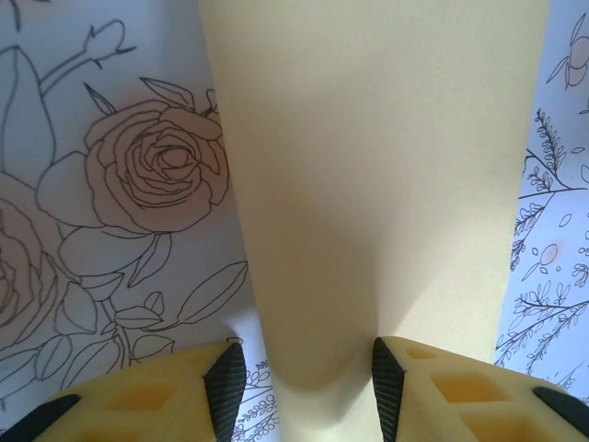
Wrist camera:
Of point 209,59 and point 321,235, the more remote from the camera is point 321,235.
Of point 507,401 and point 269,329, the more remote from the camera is point 269,329.
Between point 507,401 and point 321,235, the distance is 0.049 metres.
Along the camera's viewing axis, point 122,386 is 0.067 metres out.
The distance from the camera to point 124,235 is 0.071 metres.
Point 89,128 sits 0.062 metres from the camera.
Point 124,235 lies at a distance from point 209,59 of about 0.038 metres.
